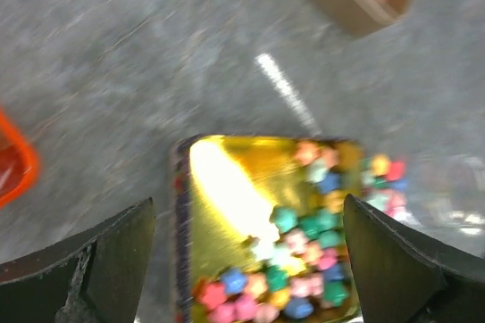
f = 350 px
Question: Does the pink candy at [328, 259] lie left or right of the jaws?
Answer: right

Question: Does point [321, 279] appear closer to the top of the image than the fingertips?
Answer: no

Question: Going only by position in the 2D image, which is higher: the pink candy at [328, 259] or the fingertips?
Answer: the fingertips

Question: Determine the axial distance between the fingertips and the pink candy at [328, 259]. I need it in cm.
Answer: 6.6

